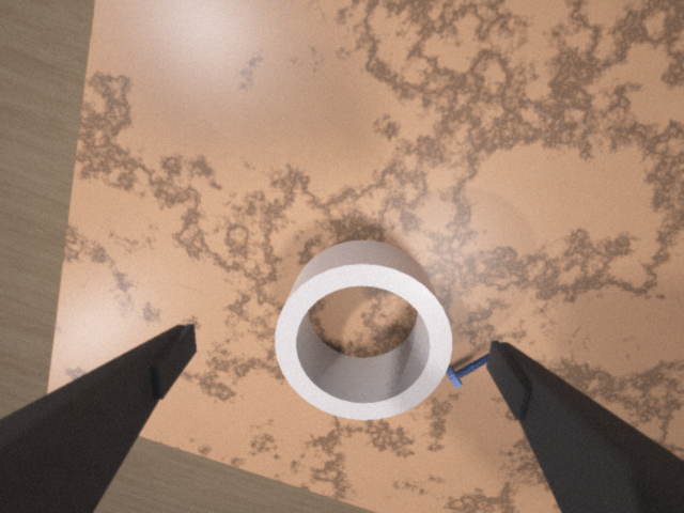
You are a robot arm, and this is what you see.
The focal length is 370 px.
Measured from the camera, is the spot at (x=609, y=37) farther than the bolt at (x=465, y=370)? no
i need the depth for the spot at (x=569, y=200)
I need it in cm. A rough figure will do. 23
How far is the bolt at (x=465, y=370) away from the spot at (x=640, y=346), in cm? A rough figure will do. 12
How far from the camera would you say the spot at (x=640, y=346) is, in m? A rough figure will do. 0.25
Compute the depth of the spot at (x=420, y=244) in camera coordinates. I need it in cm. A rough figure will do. 24
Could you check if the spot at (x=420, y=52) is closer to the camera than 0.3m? yes
